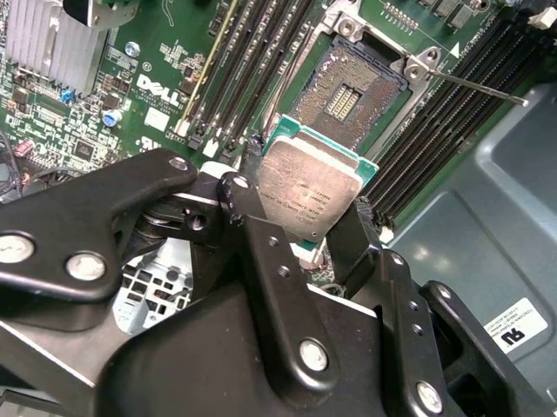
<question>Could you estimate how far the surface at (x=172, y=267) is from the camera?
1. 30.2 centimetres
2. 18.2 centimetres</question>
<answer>1</answer>
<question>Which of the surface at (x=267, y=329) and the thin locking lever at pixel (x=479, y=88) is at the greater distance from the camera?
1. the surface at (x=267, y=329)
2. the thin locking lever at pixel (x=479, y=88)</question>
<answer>2</answer>
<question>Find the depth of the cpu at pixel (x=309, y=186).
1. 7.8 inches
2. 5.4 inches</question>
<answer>2</answer>
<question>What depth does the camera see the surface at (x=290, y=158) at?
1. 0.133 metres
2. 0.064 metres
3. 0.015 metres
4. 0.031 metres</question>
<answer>1</answer>
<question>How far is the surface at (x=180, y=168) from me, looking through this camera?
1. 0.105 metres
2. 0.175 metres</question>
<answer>1</answer>
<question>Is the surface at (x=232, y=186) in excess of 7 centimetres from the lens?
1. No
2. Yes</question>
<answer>2</answer>
